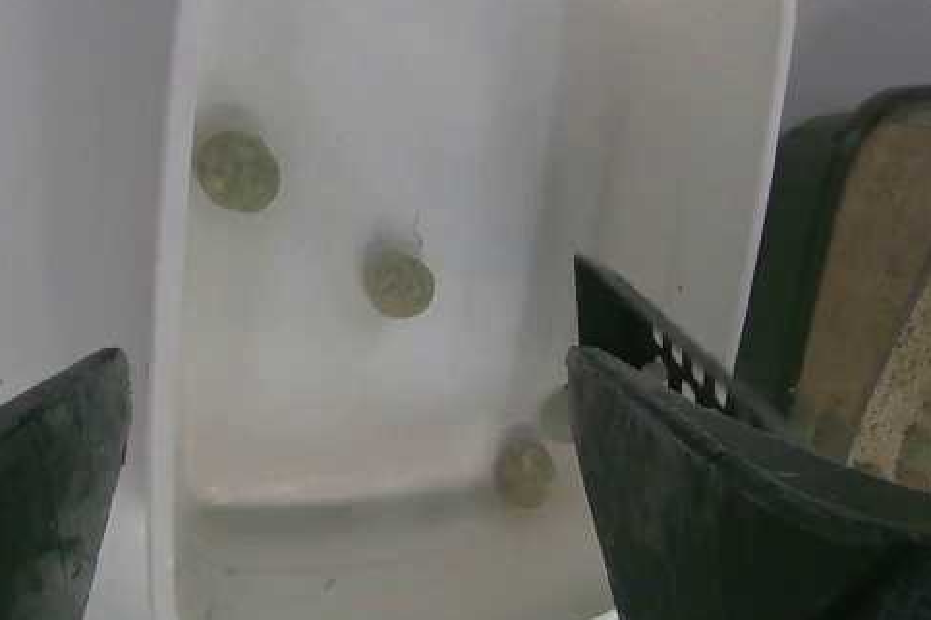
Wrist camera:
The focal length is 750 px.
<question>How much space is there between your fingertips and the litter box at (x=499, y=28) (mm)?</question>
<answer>~263 millimeters.</answer>
